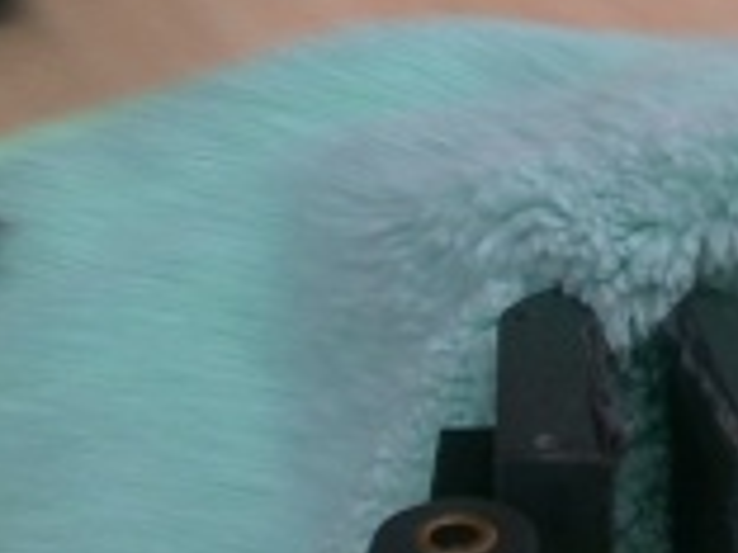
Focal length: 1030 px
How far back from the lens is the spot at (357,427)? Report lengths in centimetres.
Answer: Roughly 18.6 centimetres
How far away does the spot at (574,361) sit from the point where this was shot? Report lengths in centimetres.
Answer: Roughly 9.4 centimetres
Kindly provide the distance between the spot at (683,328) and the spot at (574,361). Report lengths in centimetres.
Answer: Roughly 1.7 centimetres
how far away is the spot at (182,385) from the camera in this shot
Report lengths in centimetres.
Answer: Roughly 20.0 centimetres
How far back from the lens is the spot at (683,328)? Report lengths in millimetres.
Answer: Roughly 104 millimetres
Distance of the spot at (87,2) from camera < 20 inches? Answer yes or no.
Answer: Yes
